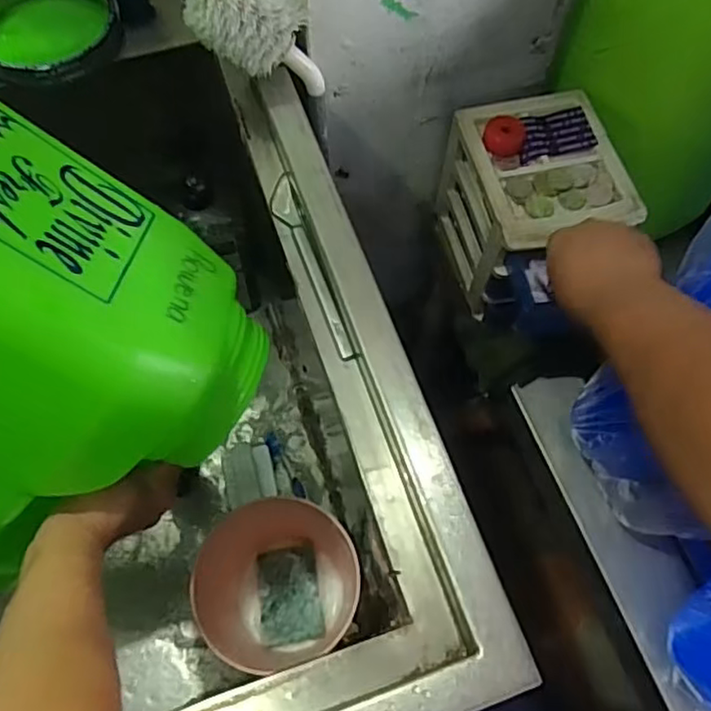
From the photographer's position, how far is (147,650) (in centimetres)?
69.5

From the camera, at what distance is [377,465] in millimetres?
408

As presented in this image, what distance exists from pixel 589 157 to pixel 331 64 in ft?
0.830

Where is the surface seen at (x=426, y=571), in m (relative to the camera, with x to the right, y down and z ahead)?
(0.042, 0.128, 0.379)

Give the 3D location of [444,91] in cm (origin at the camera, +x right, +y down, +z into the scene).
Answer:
(8.5, -25.0, 60.6)

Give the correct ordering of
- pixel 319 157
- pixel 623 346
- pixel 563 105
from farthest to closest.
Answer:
1. pixel 563 105
2. pixel 319 157
3. pixel 623 346

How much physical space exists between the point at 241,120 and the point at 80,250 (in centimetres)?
22.4

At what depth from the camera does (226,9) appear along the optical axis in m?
0.450

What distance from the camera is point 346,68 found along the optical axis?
541 millimetres

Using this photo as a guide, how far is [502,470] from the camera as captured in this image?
3.730 ft

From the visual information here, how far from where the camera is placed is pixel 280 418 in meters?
0.804

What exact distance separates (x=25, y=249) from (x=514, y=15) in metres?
0.455

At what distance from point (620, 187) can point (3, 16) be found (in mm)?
562

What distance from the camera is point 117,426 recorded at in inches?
14.70

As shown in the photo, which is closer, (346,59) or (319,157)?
(319,157)

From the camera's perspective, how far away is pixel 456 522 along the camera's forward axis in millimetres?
367

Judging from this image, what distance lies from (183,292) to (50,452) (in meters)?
0.122

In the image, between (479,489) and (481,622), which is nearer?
(481,622)

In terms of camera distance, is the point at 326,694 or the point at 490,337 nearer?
the point at 326,694

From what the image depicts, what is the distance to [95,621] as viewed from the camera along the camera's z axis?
35.9 centimetres

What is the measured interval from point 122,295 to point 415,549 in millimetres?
225

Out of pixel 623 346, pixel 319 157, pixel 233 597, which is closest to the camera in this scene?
pixel 623 346

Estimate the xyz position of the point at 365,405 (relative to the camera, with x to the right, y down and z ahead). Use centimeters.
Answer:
(0.7, 3.3, 42.3)
